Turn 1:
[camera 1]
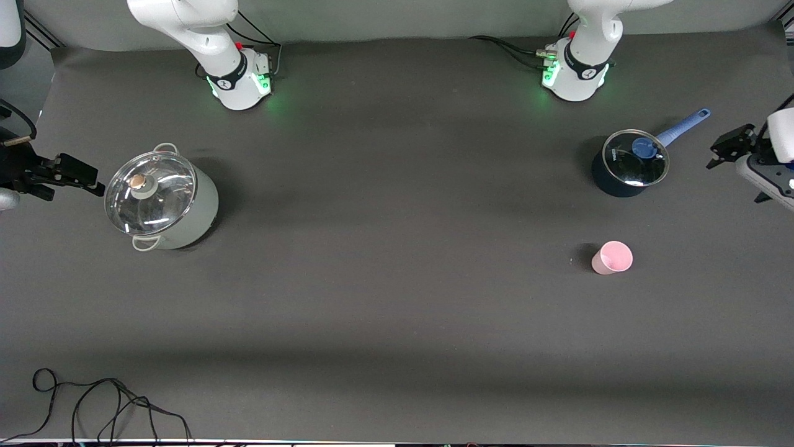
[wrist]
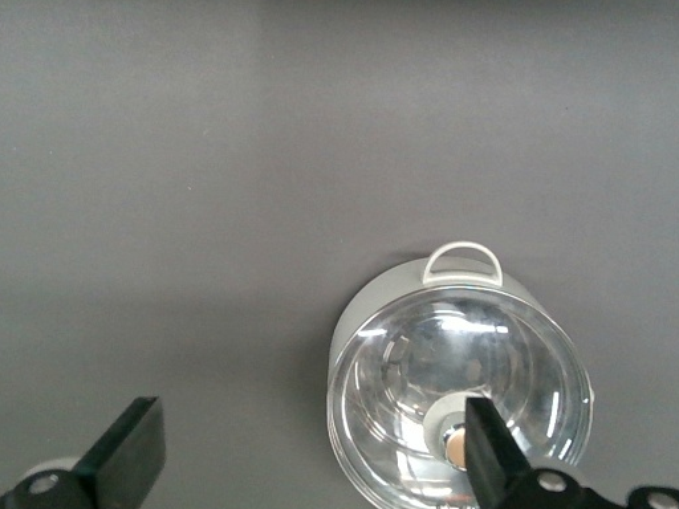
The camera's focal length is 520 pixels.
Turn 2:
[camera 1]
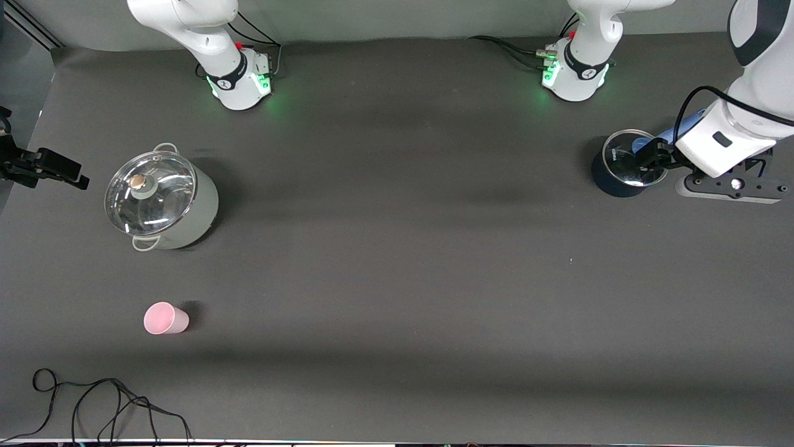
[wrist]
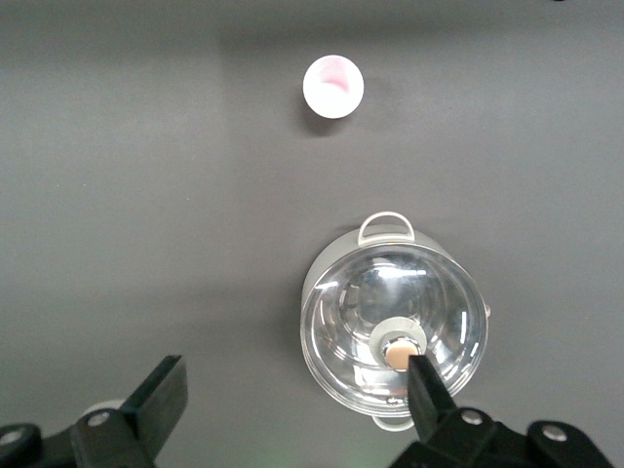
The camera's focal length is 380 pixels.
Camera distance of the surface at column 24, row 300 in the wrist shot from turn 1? 60.6 centimeters
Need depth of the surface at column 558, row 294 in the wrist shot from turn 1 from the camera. 58.4 centimeters
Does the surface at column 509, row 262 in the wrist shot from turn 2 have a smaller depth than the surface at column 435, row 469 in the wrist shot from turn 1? no
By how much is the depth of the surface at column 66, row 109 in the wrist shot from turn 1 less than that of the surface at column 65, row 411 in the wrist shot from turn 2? 9.6 centimeters
